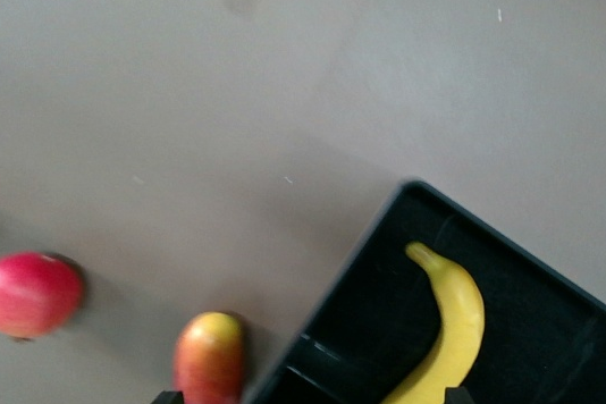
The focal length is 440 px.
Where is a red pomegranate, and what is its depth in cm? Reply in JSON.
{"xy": [28, 293], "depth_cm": 38.9}
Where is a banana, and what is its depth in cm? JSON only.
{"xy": [437, 347], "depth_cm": 39.6}
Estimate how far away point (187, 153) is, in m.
0.41
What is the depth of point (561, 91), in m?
0.37
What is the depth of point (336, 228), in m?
0.41
